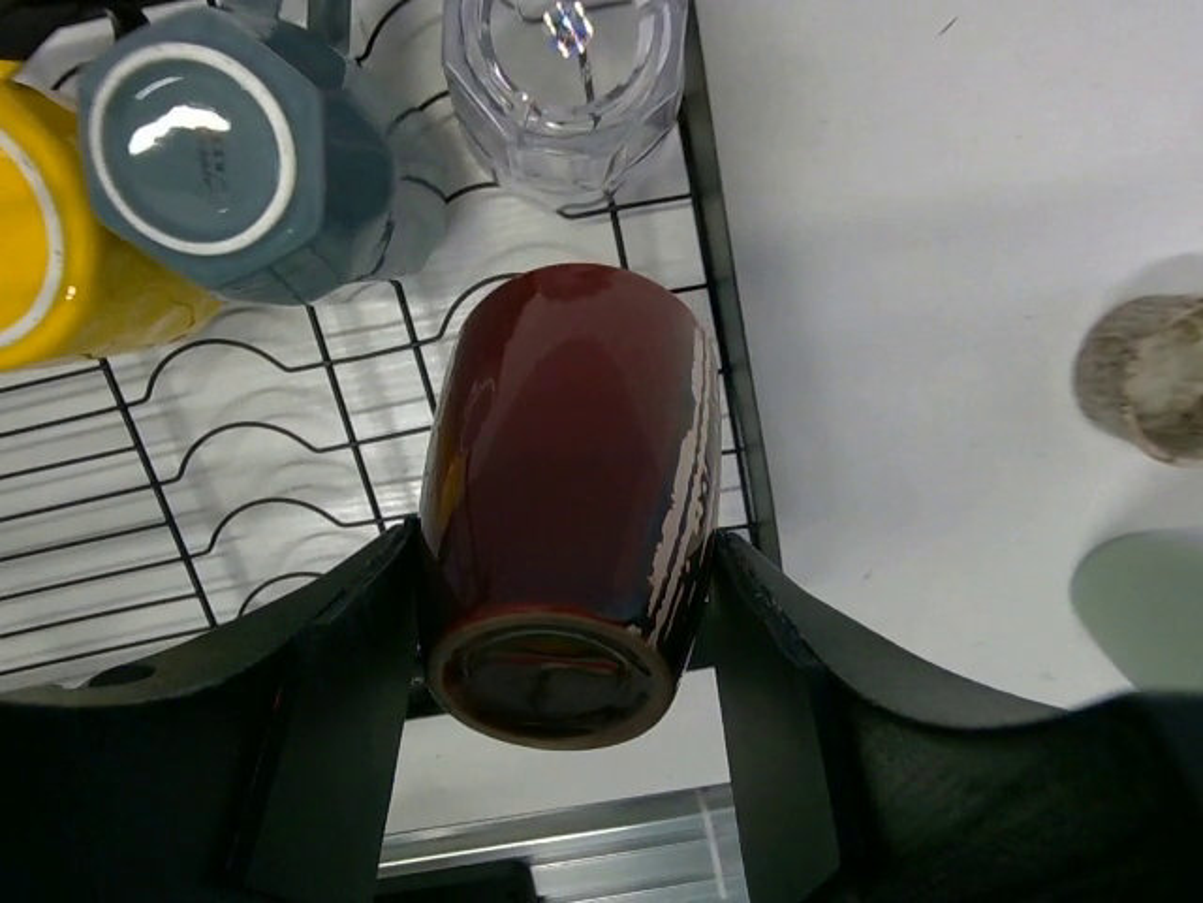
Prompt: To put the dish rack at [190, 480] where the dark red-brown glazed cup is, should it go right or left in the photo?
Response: right

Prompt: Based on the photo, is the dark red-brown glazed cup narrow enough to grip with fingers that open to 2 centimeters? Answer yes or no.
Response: No.

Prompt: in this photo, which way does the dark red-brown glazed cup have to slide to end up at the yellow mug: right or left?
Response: left

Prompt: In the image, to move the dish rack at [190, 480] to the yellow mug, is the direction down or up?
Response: up

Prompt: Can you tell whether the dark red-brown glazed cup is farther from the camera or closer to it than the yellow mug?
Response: closer

